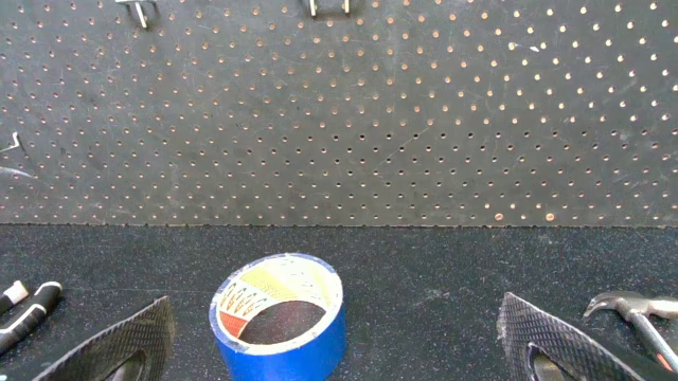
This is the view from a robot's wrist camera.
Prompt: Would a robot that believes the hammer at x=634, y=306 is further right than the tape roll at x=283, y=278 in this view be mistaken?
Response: no

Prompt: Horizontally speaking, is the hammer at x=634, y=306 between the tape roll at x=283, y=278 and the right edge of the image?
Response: yes

